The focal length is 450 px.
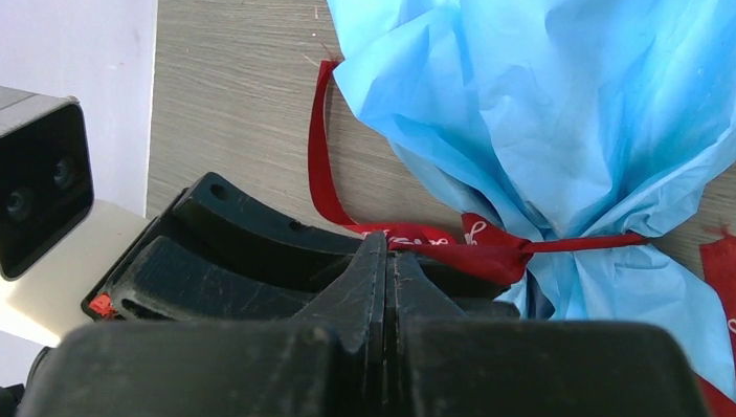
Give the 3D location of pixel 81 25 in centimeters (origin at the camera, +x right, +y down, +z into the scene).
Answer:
(-31.3, -20.0, 50.8)

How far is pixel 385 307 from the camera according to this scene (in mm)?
89

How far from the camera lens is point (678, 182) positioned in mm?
167

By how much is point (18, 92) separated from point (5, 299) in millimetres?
59

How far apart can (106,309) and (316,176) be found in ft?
0.83

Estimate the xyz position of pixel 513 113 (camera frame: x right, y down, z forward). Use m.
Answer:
(0.059, -0.038, 0.178)

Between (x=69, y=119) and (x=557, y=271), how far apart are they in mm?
198

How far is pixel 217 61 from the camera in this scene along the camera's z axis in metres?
0.45

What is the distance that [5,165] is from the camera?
122 millimetres

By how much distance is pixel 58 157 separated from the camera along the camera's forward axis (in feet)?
0.46

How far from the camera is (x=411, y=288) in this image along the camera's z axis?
9.9cm

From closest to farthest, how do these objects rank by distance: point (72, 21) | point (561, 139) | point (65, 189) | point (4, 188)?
1. point (4, 188)
2. point (65, 189)
3. point (561, 139)
4. point (72, 21)

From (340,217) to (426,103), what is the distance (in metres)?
0.17

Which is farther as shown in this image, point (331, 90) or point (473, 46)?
point (331, 90)

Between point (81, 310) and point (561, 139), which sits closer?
point (81, 310)

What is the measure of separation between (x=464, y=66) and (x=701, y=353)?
18.0 cm

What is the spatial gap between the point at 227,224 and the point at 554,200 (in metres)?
0.13

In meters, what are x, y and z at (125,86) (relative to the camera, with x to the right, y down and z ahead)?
(-0.290, -0.146, 0.554)

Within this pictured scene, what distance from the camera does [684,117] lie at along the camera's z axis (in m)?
0.17

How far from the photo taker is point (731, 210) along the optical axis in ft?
0.69

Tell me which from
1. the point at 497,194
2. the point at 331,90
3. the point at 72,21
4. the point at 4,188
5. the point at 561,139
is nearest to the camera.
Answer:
the point at 4,188

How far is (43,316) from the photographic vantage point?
13.5 centimetres

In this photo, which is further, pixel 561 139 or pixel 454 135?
pixel 454 135
